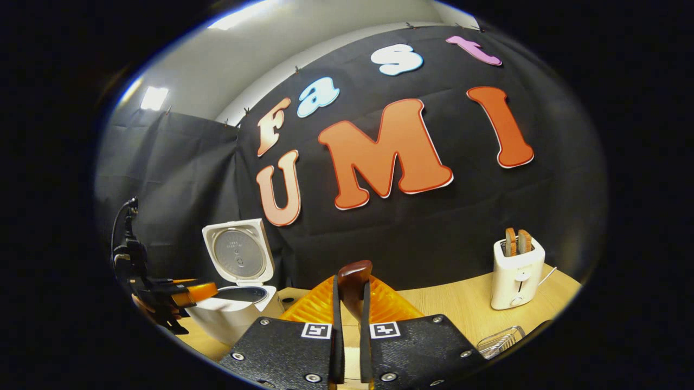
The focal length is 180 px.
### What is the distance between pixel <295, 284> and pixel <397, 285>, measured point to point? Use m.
0.491

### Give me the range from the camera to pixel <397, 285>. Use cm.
54.3

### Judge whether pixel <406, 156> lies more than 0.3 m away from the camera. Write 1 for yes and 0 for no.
1

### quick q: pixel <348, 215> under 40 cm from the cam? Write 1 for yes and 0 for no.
0

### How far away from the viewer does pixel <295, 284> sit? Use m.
0.732

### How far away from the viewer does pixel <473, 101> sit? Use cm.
36.2

